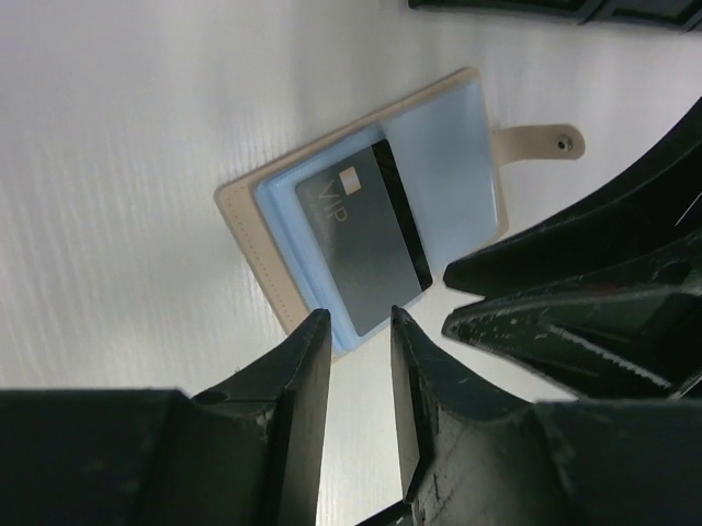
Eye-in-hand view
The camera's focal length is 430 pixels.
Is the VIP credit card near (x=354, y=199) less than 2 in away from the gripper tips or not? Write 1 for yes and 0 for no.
0
